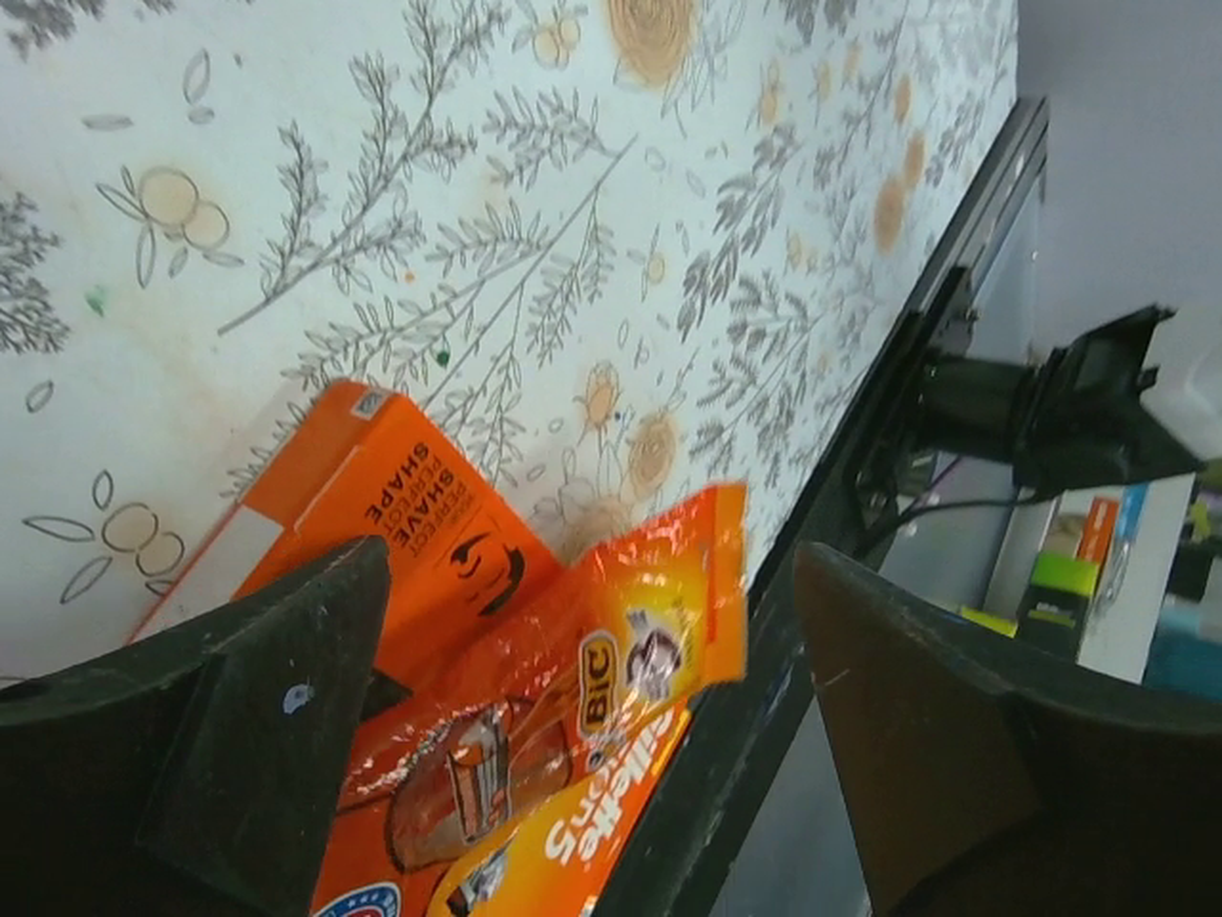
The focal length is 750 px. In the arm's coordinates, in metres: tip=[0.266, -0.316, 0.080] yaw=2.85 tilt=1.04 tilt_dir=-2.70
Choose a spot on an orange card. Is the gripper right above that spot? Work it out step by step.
Orange card: pixel (384, 518)
Spot straight below the gripper: (466, 518)
Gap right in the picture ≈ -0.022 m
Gap up in the picture ≈ 0.006 m
Picture right, in the arm's axes = (cos(yaw), sin(yaw)) = (cos(2.85), sin(2.85)) = (-0.958, 0.287)
Picture up, in the arm's axes = (-sin(yaw), cos(yaw)) = (-0.287, -0.958)
Move = gap right × picture right + gap up × picture up = -0.022 × (-0.958, 0.287) + 0.006 × (-0.287, -0.958) = (0.019, -0.012) m
New position = tip + move = (0.266, -0.316) + (0.019, -0.012) = (0.285, -0.328) m
Distance to move = √(0.019² + (-0.012)²) = 0.022 m
Lined up (within 0.02 m)? 0.022 ≥ 0.02, so no
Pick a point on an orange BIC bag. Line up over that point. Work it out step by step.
Orange BIC bag: pixel (575, 726)
Spot straight below the gripper: (466, 518)
Gap right in the picture ≈ 0.015 m
Gap up in the picture ≈ -0.055 m
Picture right, in the arm's axes = (cos(yaw), sin(yaw)) = (cos(2.85), sin(2.85)) = (-0.958, 0.287)
Picture up, in the arm's axes = (-sin(yaw), cos(yaw)) = (-0.287, -0.958)
Move = gap right × picture right + gap up × picture up = 0.015 × (-0.958, 0.287) + (-0.055) × (-0.287, -0.958) = (0.001, 0.057) m
New position = tip + move = (0.266, -0.316) + (0.001, 0.057) = (0.267, -0.259) m
Distance to move = √(0.001² + 0.057²) = 0.057 m
Lined up to begin with (within 0.02 m)? 0.057 ≥ 0.02, so no
